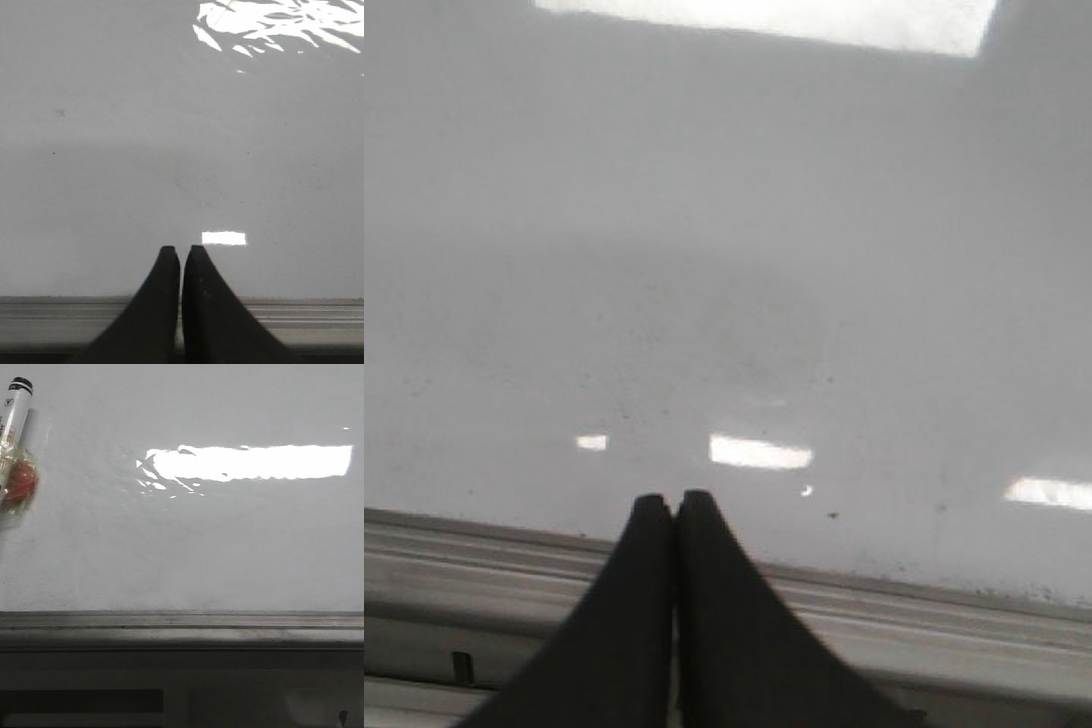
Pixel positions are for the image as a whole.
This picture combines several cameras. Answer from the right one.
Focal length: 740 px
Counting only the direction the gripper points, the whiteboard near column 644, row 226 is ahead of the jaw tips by 62 millimetres.
